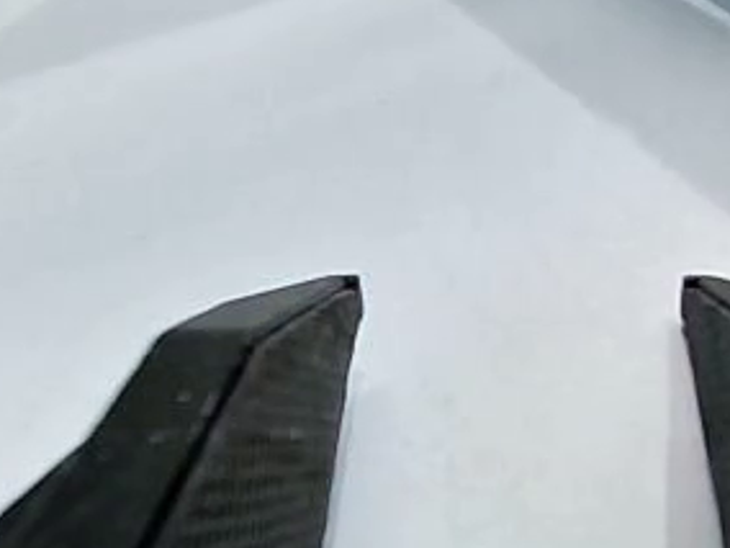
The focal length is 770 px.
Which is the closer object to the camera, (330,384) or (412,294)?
(330,384)

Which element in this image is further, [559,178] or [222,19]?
[222,19]

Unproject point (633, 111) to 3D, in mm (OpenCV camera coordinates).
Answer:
(44, -27, 122)

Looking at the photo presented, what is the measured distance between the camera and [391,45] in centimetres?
15.2

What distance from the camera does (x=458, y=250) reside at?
0.388 feet

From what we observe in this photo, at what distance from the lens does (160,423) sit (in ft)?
0.220

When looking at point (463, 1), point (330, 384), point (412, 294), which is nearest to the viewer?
point (330, 384)

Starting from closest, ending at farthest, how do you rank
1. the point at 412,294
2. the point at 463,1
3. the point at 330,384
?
the point at 330,384, the point at 412,294, the point at 463,1

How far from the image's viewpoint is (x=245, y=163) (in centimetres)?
14.5

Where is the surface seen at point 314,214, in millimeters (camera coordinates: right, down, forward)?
(-8, -10, 132)

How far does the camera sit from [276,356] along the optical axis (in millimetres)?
77

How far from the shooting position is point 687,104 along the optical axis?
0.390 feet

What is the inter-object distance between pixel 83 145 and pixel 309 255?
0.061 m

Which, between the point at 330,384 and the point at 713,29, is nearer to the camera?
the point at 330,384

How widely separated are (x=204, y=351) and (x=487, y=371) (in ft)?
0.144

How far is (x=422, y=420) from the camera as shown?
0.342ft

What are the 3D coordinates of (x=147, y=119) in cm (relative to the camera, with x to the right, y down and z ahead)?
(-4.1, -3.0, 16.1)

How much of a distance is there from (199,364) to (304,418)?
1.5cm

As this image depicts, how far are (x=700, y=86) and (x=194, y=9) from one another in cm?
11.2

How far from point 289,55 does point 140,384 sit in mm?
103

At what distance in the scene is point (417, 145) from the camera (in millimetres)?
134

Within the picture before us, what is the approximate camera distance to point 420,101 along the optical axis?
0.460ft

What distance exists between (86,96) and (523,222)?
0.101 metres
